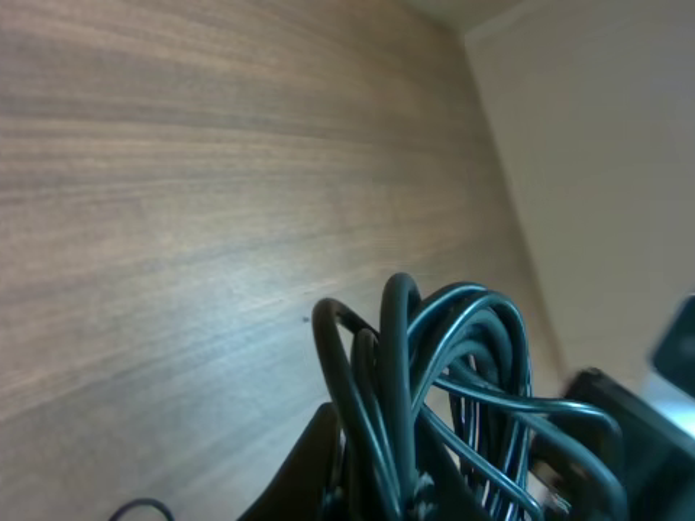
| depth reading for the point at x=44, y=443 | 239 mm |
| true distance the point at x=607, y=149 to the point at x=283, y=28 | 607 mm |
| farther one between the point at x=645, y=322 and the point at x=374, y=437 | the point at x=645, y=322 |
| viewer distance to the point at x=653, y=29 | 720 mm |
| camera-nearest of the point at x=283, y=28 and the point at x=634, y=170 | the point at x=283, y=28 |
| range to the point at x=607, y=149 | 791 mm |
